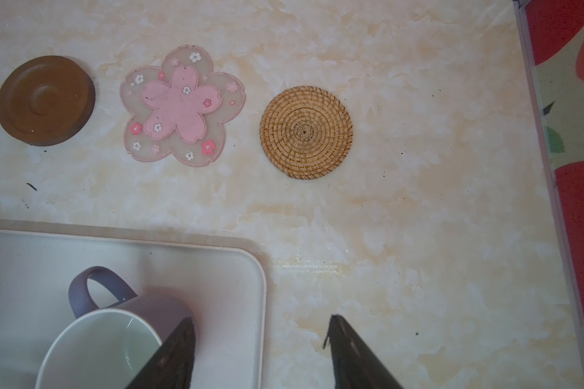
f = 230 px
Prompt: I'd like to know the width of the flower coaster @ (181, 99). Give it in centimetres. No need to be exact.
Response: 15

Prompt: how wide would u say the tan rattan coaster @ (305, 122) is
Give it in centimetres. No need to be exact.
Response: 11

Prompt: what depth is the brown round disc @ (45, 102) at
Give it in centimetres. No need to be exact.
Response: 28

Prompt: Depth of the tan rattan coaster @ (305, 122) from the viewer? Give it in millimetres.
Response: 275

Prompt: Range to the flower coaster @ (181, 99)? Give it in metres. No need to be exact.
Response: 0.29

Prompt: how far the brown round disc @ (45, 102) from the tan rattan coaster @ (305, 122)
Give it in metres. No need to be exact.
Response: 0.31

